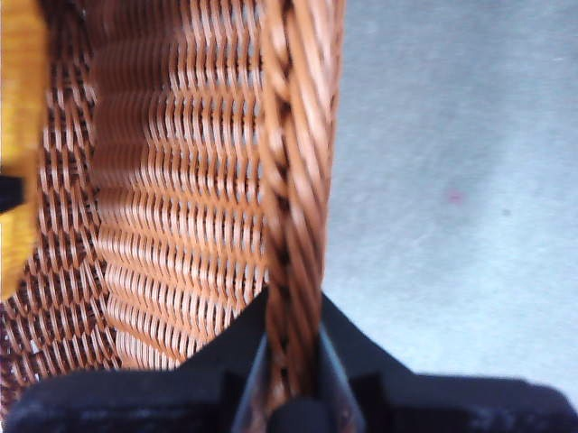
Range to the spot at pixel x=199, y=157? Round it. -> 19 cm
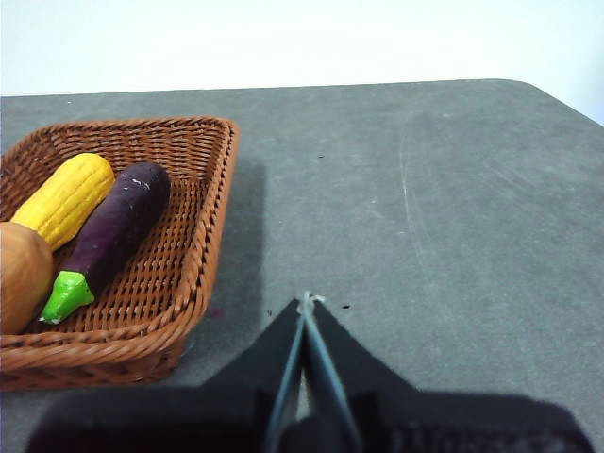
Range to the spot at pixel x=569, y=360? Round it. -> 26 cm
